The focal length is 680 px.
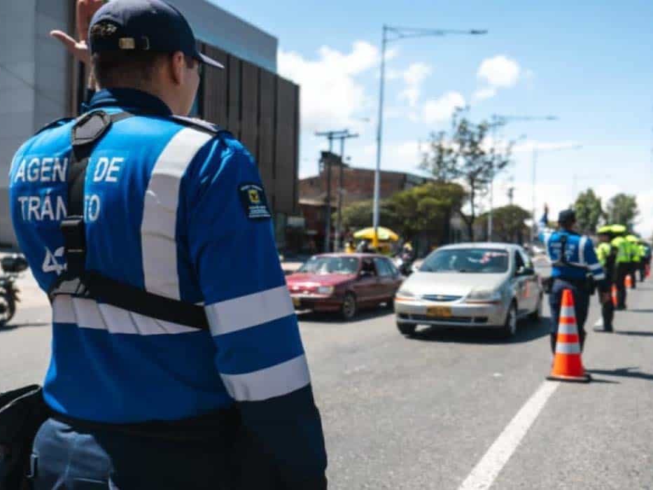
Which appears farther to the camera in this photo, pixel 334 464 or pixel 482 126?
pixel 482 126

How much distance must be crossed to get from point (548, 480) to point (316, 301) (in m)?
9.16

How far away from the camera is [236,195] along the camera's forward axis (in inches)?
54.6

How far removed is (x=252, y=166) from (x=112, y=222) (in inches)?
12.4

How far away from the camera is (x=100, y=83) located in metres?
1.67

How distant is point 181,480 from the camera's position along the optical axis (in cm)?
141

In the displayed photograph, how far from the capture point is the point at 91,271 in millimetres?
1465

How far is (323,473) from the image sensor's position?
1.39 meters

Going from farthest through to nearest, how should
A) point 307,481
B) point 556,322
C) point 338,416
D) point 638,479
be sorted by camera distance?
point 556,322
point 338,416
point 638,479
point 307,481

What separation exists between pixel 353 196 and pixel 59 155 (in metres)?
69.5

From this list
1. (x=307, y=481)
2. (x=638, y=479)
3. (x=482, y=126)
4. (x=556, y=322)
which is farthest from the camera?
(x=482, y=126)

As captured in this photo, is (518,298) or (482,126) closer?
(518,298)

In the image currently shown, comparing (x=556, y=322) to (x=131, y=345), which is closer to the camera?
(x=131, y=345)

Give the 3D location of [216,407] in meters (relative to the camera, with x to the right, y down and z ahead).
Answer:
(-0.24, 0.35, 1.47)

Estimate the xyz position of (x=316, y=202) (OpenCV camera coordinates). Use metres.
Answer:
(-0.88, -3.82, 61.54)

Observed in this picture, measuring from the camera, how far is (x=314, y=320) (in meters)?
13.5

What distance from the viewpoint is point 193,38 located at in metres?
1.66

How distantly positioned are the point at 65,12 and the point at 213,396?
36.7 meters

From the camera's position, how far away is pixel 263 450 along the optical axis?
135 centimetres

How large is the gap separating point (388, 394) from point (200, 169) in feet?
18.4

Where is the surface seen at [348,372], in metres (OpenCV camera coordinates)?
(0.25, 1.47, 7.89)

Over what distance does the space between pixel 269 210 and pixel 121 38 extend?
557 millimetres

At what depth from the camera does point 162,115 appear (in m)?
1.56
